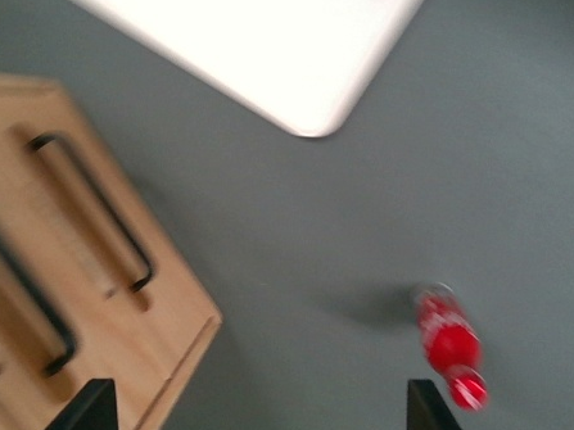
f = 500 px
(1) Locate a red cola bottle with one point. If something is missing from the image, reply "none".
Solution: (450,349)
